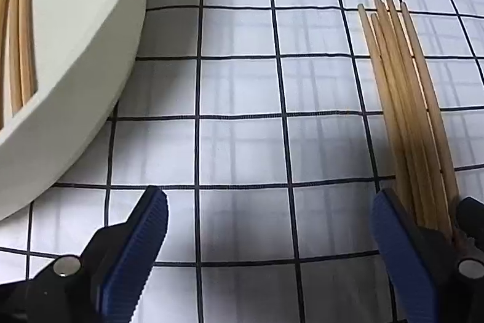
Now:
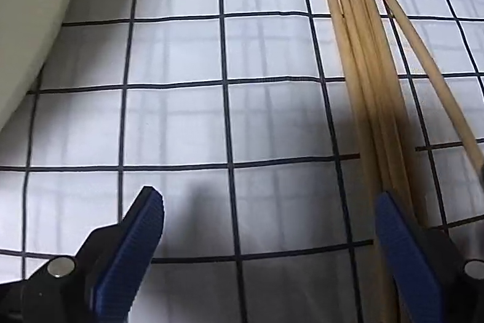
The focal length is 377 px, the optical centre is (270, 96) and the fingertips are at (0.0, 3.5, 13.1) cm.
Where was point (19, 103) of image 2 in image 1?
[100, 129]
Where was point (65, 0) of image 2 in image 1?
[140, 36]
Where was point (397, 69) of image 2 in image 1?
[425, 104]
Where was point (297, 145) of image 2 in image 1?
[344, 168]
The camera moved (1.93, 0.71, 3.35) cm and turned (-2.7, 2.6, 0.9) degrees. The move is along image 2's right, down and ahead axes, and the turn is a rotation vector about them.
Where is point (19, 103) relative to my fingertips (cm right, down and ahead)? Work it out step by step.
Same point in image 1: (100, 129)
Lens distortion: too large to triangulate
Depth ≈ 14.9 cm
Right of the camera ≈ -11.8 cm
Down from the camera ≈ 0.3 cm
From the fingertips = (right, down, depth) − fingertips = (-11.8, 0.3, 14.9) − (0.0, 3.5, 13.1) = (-11.8, -3.2, 1.8) cm
Between the fingers? no
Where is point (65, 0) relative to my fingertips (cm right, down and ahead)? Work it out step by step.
Same point in image 1: (140, 36)
Lens distortion: too large to triangulate
Depth ≈ 16.7 cm
Right of the camera ≈ -10.4 cm
Down from the camera ≈ -4.9 cm
From the fingertips = (right, down, depth) − fingertips = (-10.4, -4.9, 16.7) − (0.0, 3.5, 13.1) = (-10.4, -8.4, 3.6) cm
Between the fingers? no
